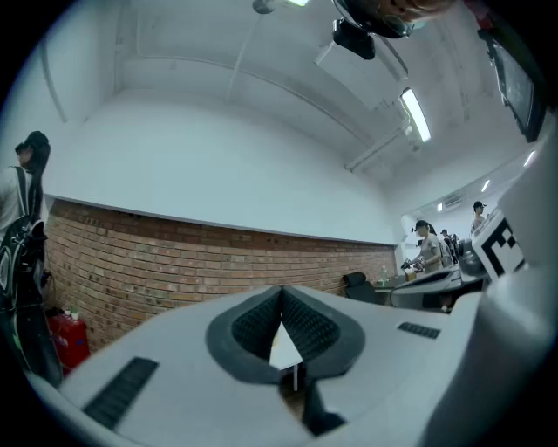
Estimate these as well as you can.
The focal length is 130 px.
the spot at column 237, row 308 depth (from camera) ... 7 cm.
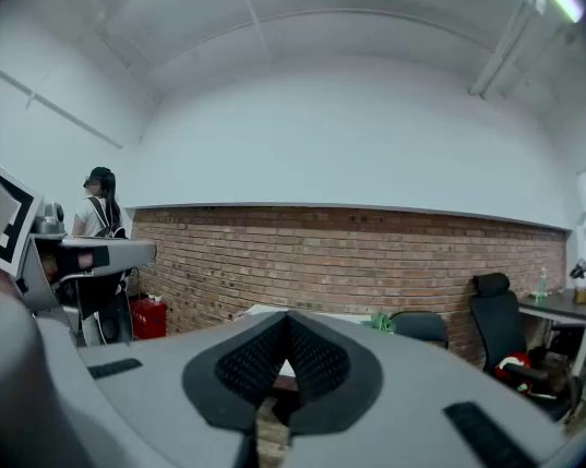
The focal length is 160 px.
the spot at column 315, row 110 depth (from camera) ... 104 cm.
